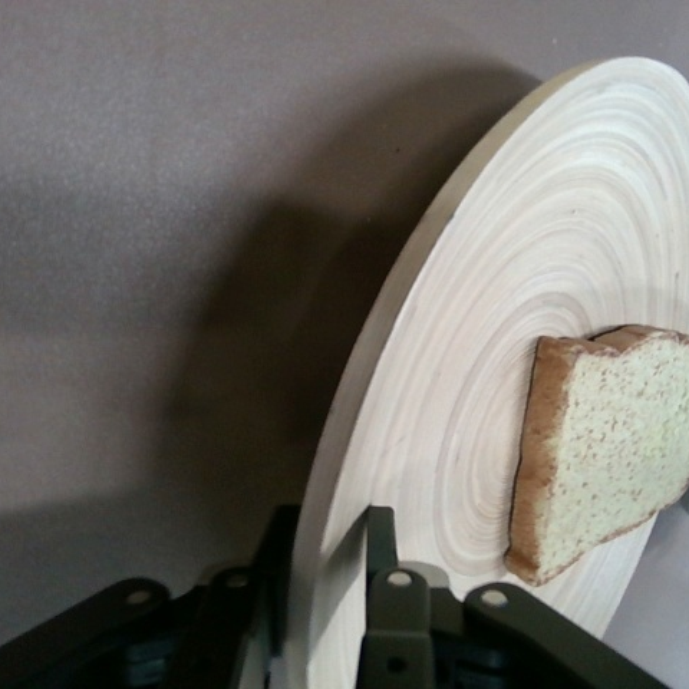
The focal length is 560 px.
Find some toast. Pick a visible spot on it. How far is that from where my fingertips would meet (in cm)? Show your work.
Where the fingertips would meet: pixel (332, 561), depth ≈ 16.4 cm
Toast: pixel (613, 447), depth ≈ 25.3 cm
Forward = object depth − fingertip depth = 25.3 − 16.4 = 8.9 cm
Right of the fingertips ≈ 12.3 cm
Down from the fingertips ≈ -1.8 cm
Distance = √(forward² + right² + down²) = √(8.9² + 12.3² + (-1.8)²) = 15.3 cm
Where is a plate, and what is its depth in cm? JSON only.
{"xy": [537, 289], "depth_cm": 21.1}
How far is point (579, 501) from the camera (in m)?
0.244
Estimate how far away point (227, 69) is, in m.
0.131
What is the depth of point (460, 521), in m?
0.214
